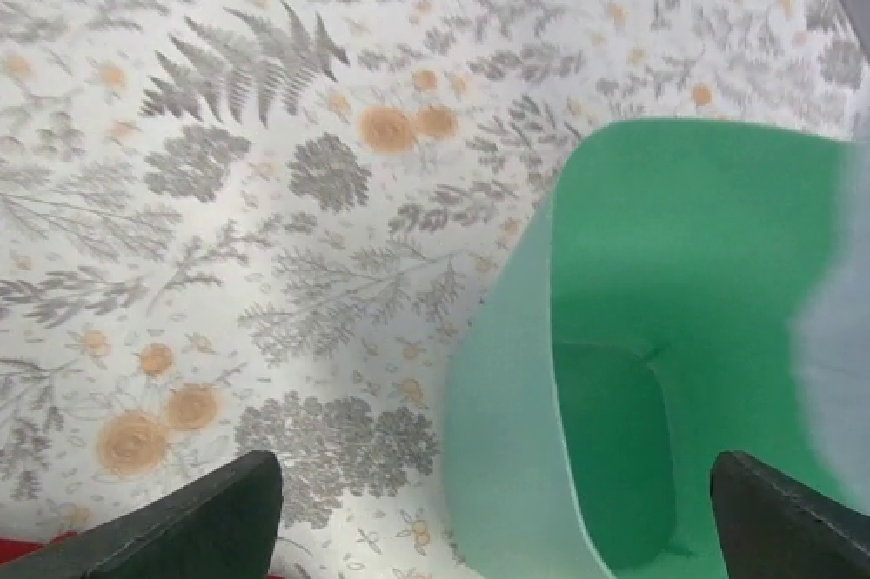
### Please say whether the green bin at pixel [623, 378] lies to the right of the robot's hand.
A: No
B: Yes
B: Yes

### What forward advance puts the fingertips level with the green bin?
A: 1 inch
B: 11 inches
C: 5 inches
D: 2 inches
B: 11 inches

